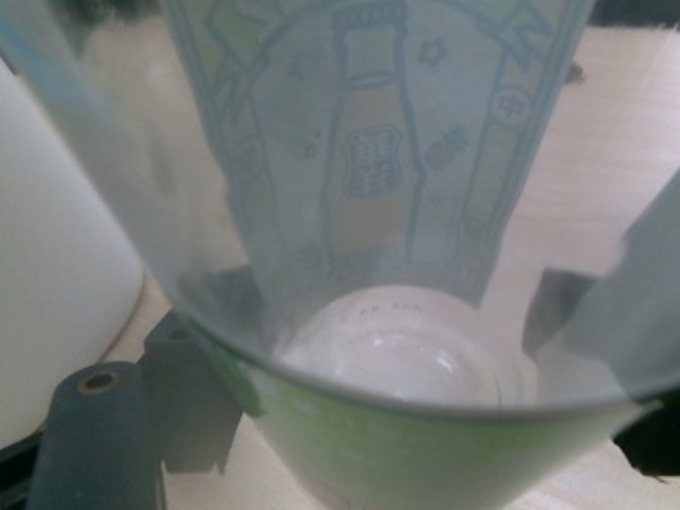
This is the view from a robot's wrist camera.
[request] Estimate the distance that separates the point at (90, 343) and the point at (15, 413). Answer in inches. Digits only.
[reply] 1.6
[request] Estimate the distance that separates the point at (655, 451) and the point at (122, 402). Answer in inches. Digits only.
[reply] 3.3
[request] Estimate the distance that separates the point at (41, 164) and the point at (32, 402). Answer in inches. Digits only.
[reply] 4.3
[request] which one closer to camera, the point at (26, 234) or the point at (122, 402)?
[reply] point at (122, 402)
